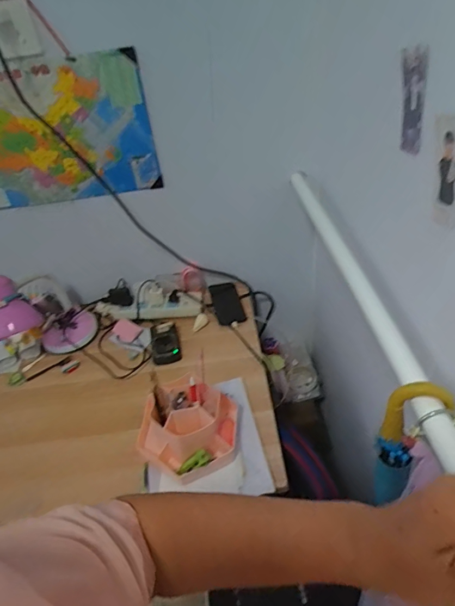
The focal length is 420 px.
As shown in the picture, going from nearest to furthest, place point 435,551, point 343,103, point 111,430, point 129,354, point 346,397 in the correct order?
point 435,551 → point 111,430 → point 129,354 → point 343,103 → point 346,397

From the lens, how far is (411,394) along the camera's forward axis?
51.5cm

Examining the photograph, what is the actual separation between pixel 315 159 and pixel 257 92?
0.292m

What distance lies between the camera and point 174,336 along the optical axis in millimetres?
1017

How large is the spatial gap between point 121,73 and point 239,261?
654mm

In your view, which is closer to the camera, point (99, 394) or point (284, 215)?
point (99, 394)

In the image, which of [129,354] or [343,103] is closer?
[129,354]

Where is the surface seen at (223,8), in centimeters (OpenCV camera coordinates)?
(-0.9, -65.3, 92.4)

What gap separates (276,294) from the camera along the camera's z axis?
1.321m

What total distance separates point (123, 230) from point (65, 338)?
35.4cm

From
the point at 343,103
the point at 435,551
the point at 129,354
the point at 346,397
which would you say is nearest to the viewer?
the point at 435,551

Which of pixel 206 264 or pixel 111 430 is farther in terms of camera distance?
pixel 206 264

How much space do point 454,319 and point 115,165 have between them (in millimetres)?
771

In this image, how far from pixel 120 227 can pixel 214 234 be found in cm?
28.0

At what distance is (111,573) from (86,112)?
89.9 centimetres

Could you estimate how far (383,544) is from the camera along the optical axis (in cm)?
25.7

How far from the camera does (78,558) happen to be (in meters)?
0.279

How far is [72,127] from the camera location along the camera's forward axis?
2.948 feet

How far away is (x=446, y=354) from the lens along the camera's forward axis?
1.832ft

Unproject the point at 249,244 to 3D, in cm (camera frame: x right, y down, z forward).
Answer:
(6.9, -18.2, 130.0)

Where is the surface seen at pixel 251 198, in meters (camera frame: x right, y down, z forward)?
(0.071, -0.305, 1.219)

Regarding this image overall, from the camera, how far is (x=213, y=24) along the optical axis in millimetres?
883

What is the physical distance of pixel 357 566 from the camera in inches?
10.44
